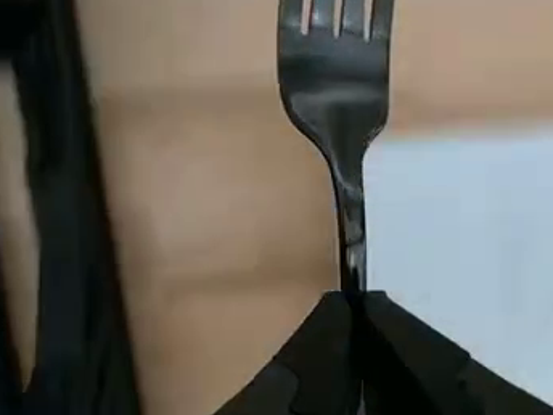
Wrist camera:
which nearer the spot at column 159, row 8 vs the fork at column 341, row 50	fork at column 341, row 50
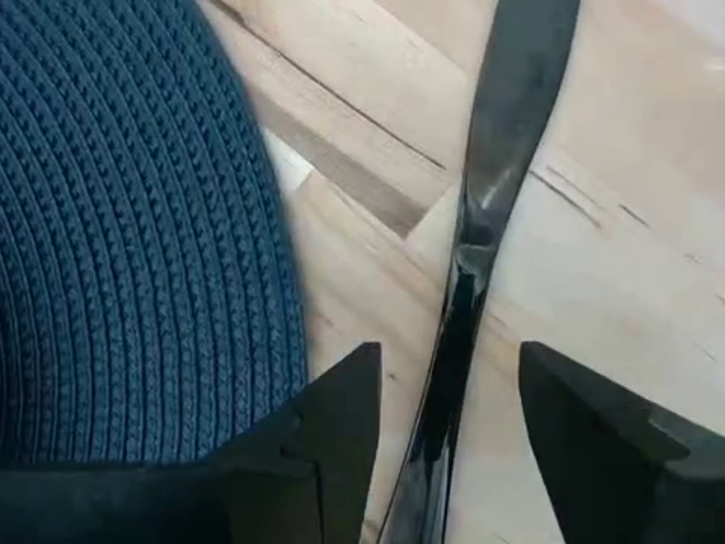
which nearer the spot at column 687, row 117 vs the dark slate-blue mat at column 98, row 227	spot at column 687, row 117
